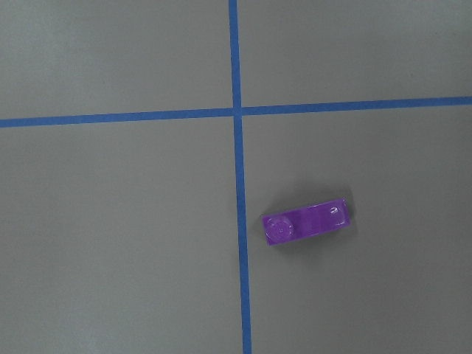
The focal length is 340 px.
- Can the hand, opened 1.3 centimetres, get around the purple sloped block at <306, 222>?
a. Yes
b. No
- b. No
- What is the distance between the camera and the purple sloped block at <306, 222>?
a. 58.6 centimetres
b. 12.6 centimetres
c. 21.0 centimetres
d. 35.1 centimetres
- d. 35.1 centimetres
